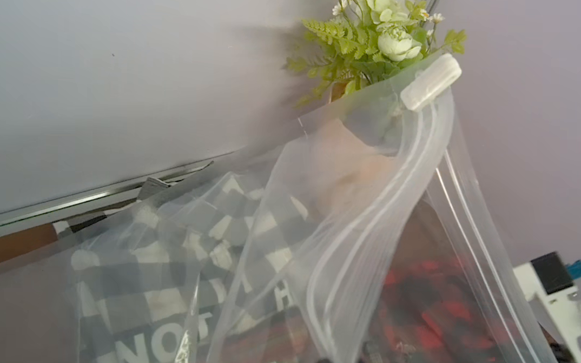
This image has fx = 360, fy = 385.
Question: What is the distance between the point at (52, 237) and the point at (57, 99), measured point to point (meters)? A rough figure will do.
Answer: 0.16

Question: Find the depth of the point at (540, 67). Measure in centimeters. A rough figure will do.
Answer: 52

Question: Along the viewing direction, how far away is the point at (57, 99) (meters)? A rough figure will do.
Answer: 0.43

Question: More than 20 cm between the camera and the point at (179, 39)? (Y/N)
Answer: Y

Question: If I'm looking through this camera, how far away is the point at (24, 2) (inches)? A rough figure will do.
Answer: 14

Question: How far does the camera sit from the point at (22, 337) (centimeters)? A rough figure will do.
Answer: 42

